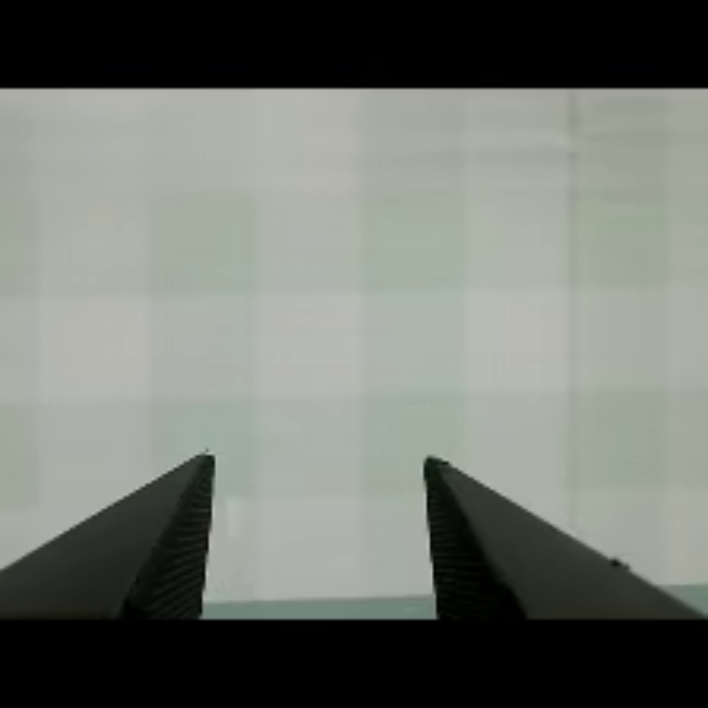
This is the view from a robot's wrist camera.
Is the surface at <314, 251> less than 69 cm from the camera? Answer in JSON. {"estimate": true}
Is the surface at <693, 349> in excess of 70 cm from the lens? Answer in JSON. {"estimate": false}
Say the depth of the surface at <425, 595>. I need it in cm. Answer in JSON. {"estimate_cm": 29.2}
